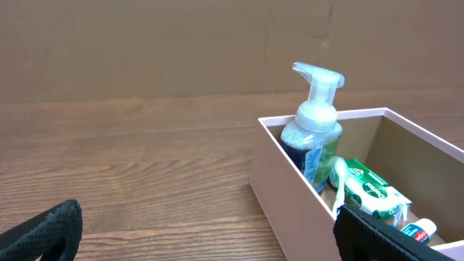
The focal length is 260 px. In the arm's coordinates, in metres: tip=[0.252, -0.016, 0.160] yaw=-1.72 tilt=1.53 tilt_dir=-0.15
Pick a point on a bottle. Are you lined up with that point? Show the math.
Bottle: pixel (310, 133)
Going straight down, the gripper lands: below the image
Error right in the image ≈ 0.111 m
Error up in the image ≈ 0.171 m
Image right, in the arm's axes = (cos(yaw), sin(yaw)) = (cos(-1.72), sin(-1.72)) = (-0.149, -0.989)
Image up, in the arm's axes = (-sin(yaw), cos(yaw)) = (0.989, -0.149)
Move = error right · image right + error up · image up = 0.111 · (-0.149, -0.989) + 0.171 · (0.989, -0.149) = (0.153, -0.135) m
New position = tip + move = (0.252, -0.016) + (0.153, -0.135) = (0.405, -0.151) m
Distance to move = √(0.153² + (-0.135)²) = 0.204 m
Lined up (within 0.02 m)? 0.204 ≥ 0.02, so no
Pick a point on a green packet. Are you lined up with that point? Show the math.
Green packet: pixel (371, 195)
Going straight down, the gripper lands: below the image
Error right in the image ≈ 0.198 m
Error up in the image ≈ 0.161 m
Image right, in the arm's axes = (cos(yaw), sin(yaw)) = (cos(-1.72), sin(-1.72)) = (-0.149, -0.989)
Image up, in the arm's axes = (-sin(yaw), cos(yaw)) = (0.989, -0.149)
Move = error right · image right + error up · image up = 0.198 · (-0.149, -0.989) + 0.161 · (0.989, -0.149) = (0.130, -0.220) m
New position = tip + move = (0.252, -0.016) + (0.130, -0.220) = (0.382, -0.236) m
Distance to move = √(0.130² + (-0.220)²) = 0.256 m
Lined up (within 0.02 m)? 0.256 ≥ 0.02, so no
